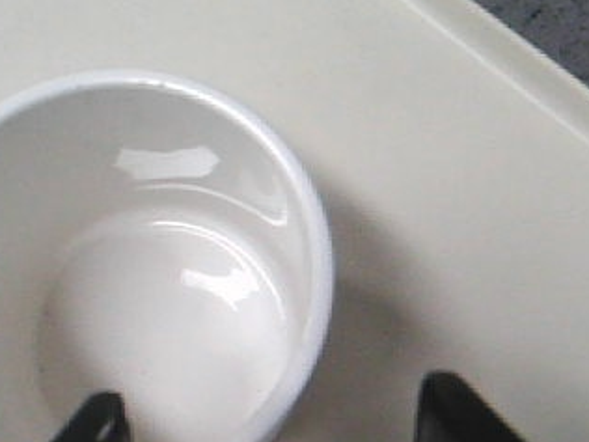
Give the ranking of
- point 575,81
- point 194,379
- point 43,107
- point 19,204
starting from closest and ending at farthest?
point 43,107, point 19,204, point 194,379, point 575,81

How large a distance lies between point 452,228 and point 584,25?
3.47 inches

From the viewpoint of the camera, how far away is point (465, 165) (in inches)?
11.62

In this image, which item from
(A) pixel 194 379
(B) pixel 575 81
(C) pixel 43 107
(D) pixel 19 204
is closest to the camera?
(C) pixel 43 107

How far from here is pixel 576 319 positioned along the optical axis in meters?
0.28

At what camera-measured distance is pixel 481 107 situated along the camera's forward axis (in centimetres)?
30.1

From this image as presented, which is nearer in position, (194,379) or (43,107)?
(43,107)

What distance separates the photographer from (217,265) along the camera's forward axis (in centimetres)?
28.4

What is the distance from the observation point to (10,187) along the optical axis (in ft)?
0.76

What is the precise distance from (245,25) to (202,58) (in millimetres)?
19

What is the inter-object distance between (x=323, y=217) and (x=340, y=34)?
0.13m

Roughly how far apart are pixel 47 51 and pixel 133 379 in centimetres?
11.6

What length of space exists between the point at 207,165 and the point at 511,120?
112 millimetres

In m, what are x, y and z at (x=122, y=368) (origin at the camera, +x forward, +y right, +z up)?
(0.273, -0.051, -0.044)

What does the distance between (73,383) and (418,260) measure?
0.11m

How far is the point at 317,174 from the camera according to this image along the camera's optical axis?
29.4 cm

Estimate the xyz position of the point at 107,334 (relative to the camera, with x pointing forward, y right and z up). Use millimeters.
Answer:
(277, -57, -34)

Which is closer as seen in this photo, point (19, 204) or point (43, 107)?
point (43, 107)

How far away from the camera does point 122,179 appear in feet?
0.85

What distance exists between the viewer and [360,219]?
0.950ft

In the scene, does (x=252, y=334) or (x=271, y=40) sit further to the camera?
(x=271, y=40)

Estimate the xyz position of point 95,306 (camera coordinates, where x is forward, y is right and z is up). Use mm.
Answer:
(279, -61, -26)

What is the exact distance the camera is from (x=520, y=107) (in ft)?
0.99
